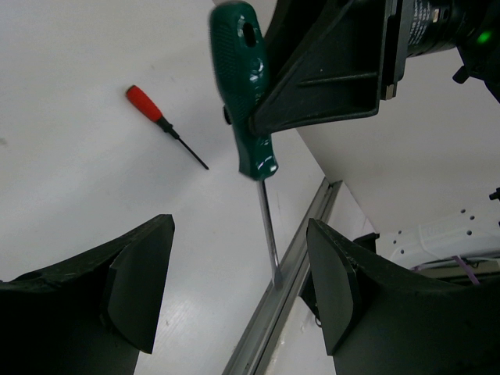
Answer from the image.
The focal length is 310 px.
Q: If we only count the gripper's forward direction, how far is the red-handled screwdriver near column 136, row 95 from the fingertips?
[1] 29.3 centimeters
[2] 53.9 centimeters
A: [1] 29.3 centimeters
Q: L/R offset to the red-handled screwdriver from the tips?
[1] left: 15.7 centimeters
[2] right: 15.7 centimeters
A: [1] left: 15.7 centimeters
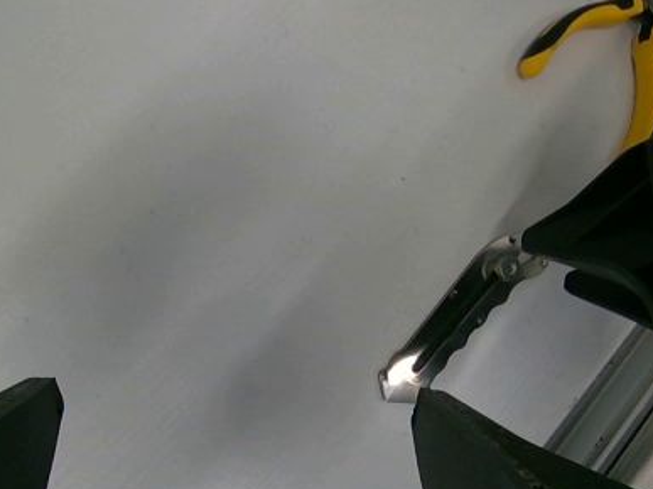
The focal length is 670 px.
Q: If we only count the gripper's forward direction, how far is the pliers from the fingertips?
[1] 7.3 centimeters
[2] 67.6 centimeters
[3] 15.3 centimeters
[4] 32.1 centimeters
A: [4] 32.1 centimeters
Q: L/R offset to the pliers from the tips?
[1] right: 23.8 centimeters
[2] left: 23.8 centimeters
A: [1] right: 23.8 centimeters
